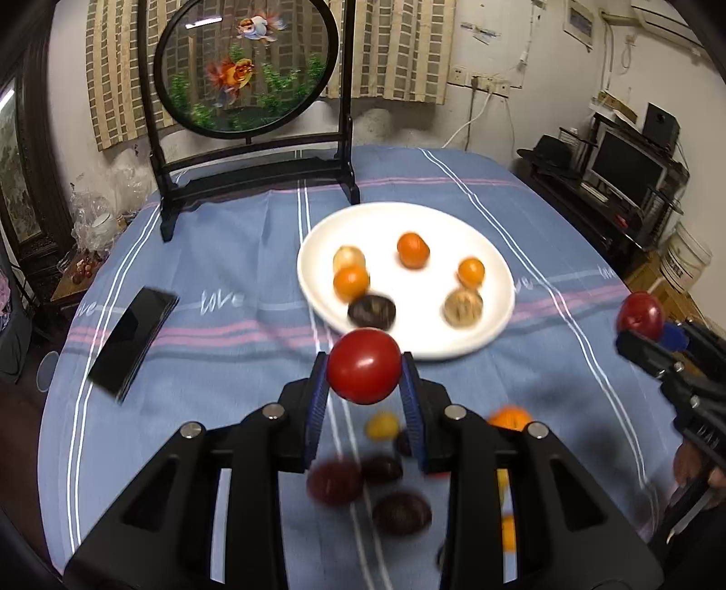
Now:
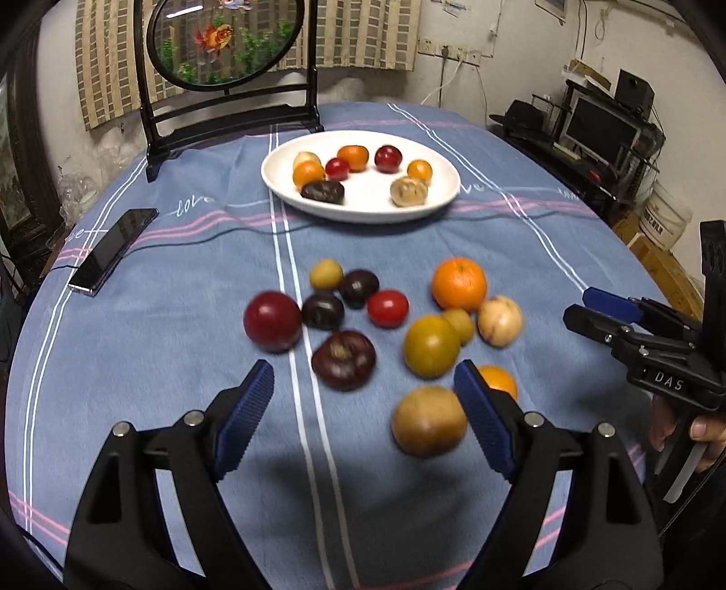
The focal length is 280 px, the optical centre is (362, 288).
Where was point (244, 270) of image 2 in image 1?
hidden
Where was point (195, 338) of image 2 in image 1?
hidden
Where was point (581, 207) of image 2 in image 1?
[618, 287]
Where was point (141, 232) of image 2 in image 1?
[162, 325]
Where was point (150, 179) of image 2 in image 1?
[165, 239]
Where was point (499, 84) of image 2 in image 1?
[527, 116]
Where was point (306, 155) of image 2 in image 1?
[349, 252]
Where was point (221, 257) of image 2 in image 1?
[262, 387]
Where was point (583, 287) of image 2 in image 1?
[614, 398]
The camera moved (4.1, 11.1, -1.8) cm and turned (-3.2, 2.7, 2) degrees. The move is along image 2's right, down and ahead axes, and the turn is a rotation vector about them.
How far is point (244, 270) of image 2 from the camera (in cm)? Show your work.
Match in image 1: hidden, so can't triangulate
Estimated depth ~ 24.0 cm
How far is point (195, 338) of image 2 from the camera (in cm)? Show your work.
Match in image 1: hidden, so can't triangulate
Estimated depth ~ 19.0 cm
